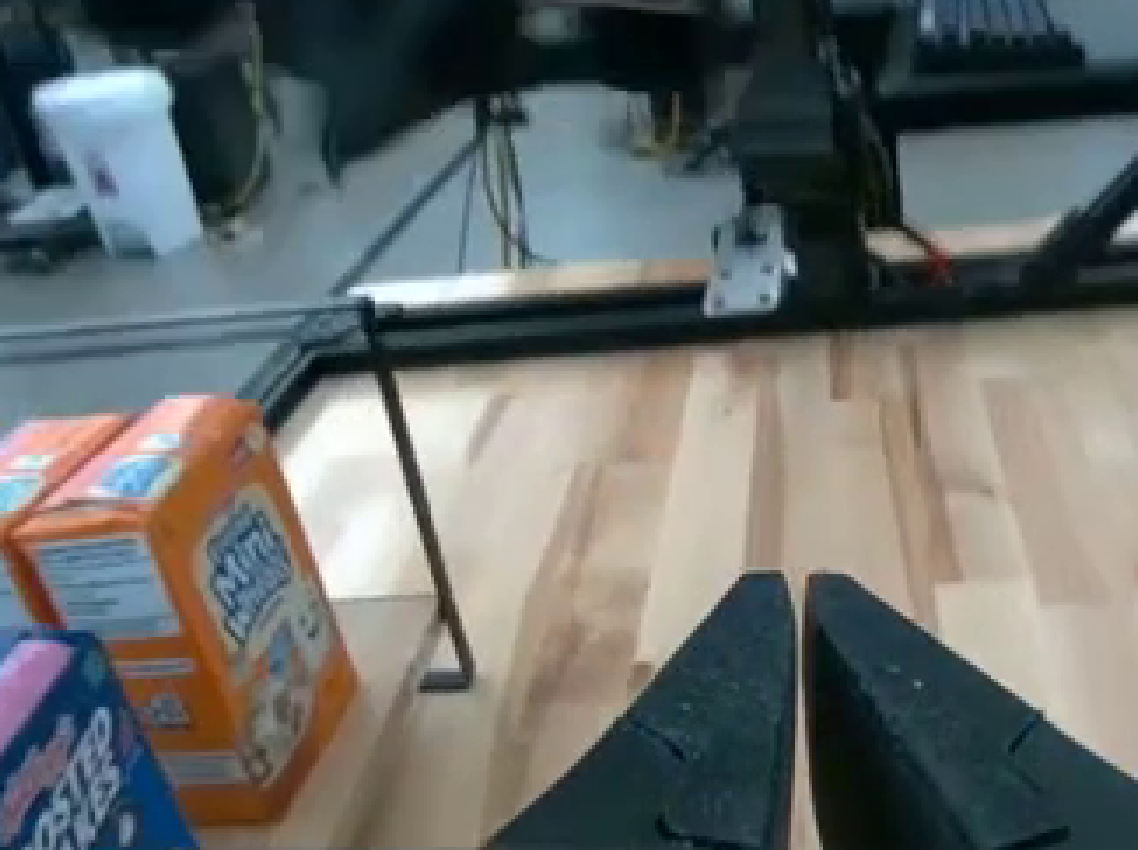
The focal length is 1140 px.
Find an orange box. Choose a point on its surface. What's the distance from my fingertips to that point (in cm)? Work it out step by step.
Where the fingertips would meet: at (797, 621), depth: about 11.0 cm
Orange box: at (166, 540), depth: about 32.9 cm
Forward = object depth - fingertip depth = 32.9 - 11.0 = 21.9 cm
Right of the fingertips: about -16.3 cm
Down from the fingertips: about 1.5 cm
Distance = sqrt(forward^2 + right^2 + down^2) = sqrt(21.9^2 + (-16.3)^2 + 1.5^2) = 27.3 cm
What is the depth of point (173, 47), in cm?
32.9
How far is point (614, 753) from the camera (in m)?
0.069
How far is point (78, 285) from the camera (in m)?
3.857
